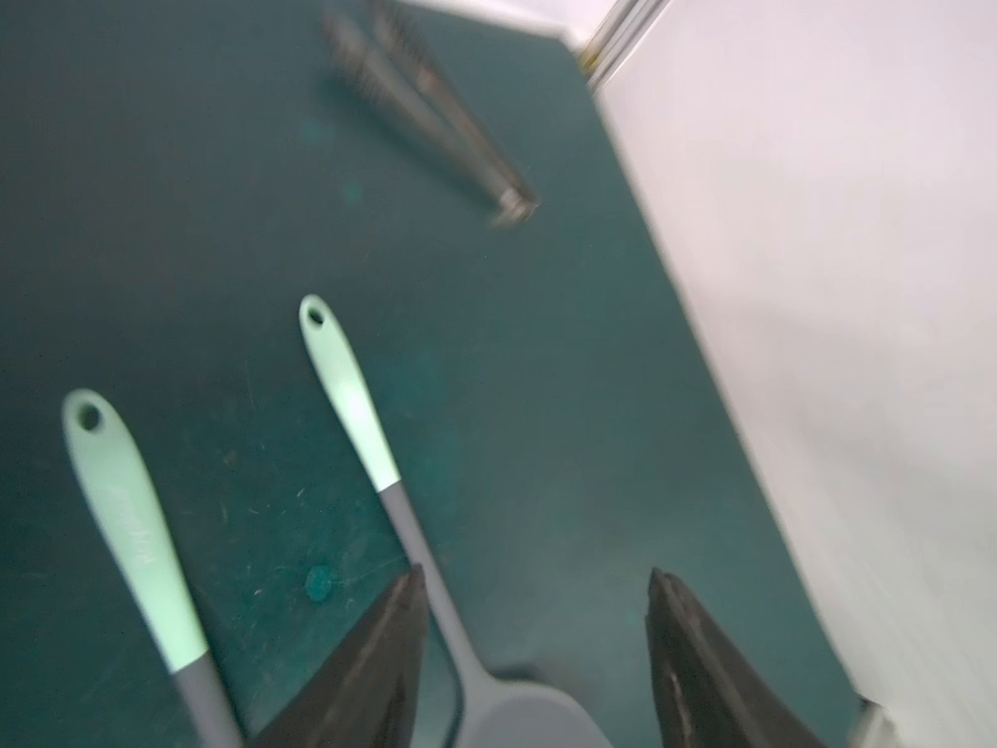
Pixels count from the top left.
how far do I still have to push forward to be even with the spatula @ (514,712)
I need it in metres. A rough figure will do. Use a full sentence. The approach depth from the fingertips to the spatula @ (514,712) is about 0.06m.
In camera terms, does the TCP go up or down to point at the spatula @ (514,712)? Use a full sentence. The gripper, to aim squarely at the spatula @ (514,712), must move in the image down.
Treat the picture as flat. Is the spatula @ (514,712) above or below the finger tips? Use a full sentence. In the picture, the spatula @ (514,712) is below the finger tips.
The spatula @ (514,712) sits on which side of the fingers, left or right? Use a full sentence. To bring the tool in line with the spatula @ (514,712), nudge it left.
